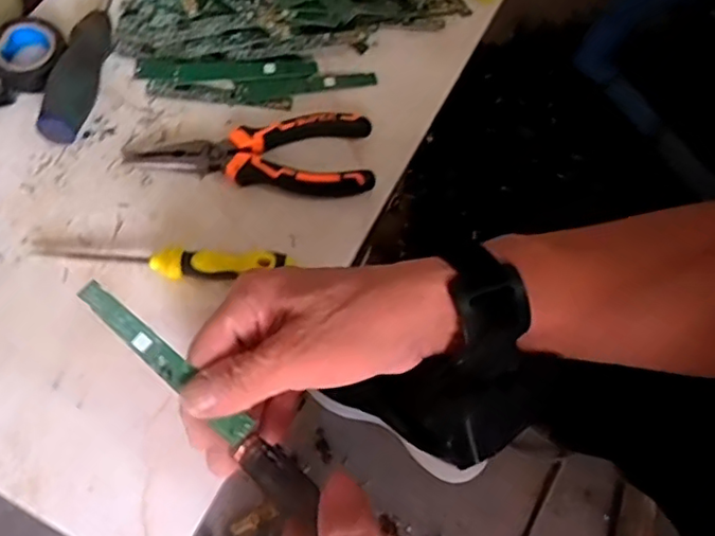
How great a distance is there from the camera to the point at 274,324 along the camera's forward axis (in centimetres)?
29.7

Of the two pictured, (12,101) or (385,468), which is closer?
(12,101)

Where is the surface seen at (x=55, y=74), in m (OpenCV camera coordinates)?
(-0.188, -0.120, 0.398)

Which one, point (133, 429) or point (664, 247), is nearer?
point (664, 247)

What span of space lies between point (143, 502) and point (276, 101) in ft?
0.882

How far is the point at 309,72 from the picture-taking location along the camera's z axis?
45.5 cm

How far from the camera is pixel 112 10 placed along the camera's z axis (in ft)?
1.542

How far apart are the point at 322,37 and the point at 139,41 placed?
0.129 metres

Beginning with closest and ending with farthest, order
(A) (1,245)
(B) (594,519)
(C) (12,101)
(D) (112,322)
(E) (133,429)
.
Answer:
1. (D) (112,322)
2. (E) (133,429)
3. (A) (1,245)
4. (C) (12,101)
5. (B) (594,519)

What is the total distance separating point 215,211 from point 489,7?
10.44 inches

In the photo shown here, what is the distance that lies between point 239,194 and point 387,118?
0.394 ft

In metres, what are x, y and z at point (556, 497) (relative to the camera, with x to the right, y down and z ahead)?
(0.230, 0.266, 0.759)

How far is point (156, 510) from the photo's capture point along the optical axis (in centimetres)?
33.1

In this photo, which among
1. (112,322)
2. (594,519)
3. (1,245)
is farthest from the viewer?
(594,519)

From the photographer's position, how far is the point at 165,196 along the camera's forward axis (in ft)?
1.348

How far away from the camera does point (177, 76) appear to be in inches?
17.47

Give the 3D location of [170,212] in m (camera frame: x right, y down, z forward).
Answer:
(-0.119, -0.035, 0.407)

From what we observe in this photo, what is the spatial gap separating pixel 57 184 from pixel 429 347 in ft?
0.854

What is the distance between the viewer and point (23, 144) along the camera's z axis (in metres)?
0.413

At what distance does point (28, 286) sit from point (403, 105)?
27.3 cm

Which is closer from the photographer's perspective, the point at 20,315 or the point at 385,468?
the point at 20,315

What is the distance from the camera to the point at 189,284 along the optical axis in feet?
1.265

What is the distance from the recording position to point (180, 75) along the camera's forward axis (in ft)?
1.461
